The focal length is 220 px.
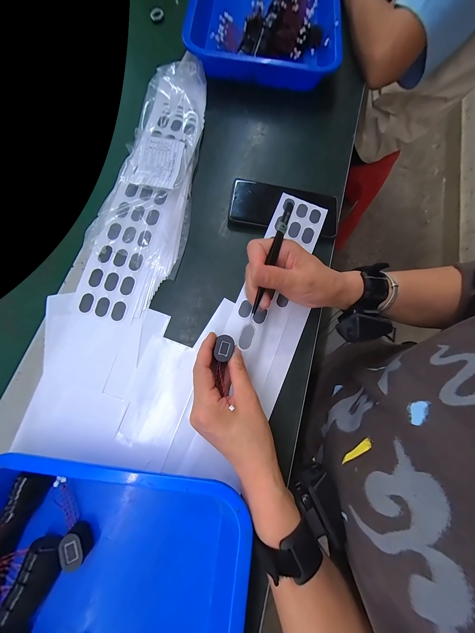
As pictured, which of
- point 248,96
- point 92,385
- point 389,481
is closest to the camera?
point 389,481

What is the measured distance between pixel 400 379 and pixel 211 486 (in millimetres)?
215

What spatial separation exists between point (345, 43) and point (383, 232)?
0.933 m

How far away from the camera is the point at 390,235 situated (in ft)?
3.869

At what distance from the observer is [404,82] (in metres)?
0.474

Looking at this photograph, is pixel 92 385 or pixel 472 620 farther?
pixel 92 385

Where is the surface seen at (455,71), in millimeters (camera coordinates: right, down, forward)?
(471, -531, 487)

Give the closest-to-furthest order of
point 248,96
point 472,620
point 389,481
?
point 472,620 < point 389,481 < point 248,96

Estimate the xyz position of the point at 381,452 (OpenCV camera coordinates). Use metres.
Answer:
(0.134, 0.127, 0.209)

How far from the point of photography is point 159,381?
0.900 ft

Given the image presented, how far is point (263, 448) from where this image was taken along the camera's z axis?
0.686 feet

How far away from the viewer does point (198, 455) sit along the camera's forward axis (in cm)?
25.5

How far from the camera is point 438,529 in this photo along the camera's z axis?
15.1 cm

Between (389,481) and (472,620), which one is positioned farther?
(389,481)

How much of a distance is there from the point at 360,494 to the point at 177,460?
0.184 metres

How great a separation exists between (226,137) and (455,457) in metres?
0.495

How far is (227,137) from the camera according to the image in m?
0.384

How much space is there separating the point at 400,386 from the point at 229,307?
0.683ft

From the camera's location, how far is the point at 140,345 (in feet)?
0.936

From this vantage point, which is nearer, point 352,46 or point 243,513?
point 243,513

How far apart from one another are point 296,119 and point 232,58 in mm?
138

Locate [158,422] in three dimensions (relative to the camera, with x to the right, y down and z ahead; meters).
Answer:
(-0.092, 0.124, 0.263)

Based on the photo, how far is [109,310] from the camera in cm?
28.9
